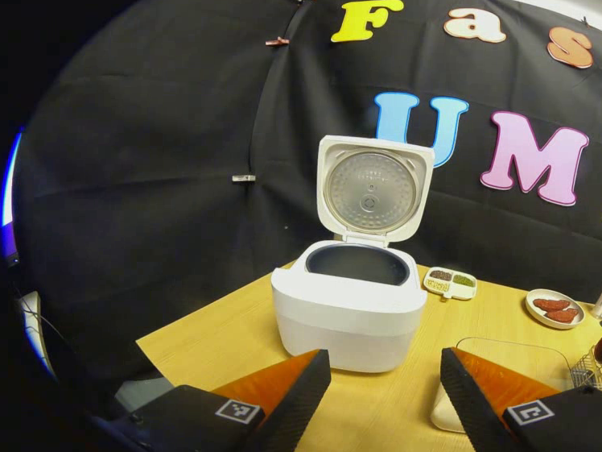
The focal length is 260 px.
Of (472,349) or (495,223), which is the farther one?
(495,223)

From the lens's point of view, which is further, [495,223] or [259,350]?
[495,223]

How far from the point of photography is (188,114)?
2.625 ft

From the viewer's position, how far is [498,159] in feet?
1.986

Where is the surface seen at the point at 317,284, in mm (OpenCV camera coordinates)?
(20, 93, 352)

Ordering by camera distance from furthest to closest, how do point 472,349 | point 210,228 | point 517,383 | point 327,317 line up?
point 210,228
point 472,349
point 327,317
point 517,383

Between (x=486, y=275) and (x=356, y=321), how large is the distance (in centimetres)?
68.5

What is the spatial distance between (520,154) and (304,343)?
847 millimetres

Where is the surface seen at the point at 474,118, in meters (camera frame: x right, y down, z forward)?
(0.522, -0.416, 0.620)

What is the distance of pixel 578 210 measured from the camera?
461 mm

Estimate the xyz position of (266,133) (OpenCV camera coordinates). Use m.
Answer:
(-0.170, -0.437, 1.030)

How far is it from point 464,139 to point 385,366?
0.767 m

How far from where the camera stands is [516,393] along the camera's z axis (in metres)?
0.055

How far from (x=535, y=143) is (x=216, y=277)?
53.17 inches

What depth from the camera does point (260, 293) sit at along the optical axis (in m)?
0.636

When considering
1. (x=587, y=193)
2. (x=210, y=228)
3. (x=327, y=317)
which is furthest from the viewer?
(x=210, y=228)

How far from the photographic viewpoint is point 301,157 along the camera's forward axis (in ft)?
3.300

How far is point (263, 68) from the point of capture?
933 mm

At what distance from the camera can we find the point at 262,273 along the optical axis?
1193 millimetres

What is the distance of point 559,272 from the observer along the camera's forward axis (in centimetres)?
53.0

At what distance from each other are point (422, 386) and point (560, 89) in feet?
3.465

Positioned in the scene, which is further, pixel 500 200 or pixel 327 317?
pixel 500 200

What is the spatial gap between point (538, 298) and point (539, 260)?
7.02 inches
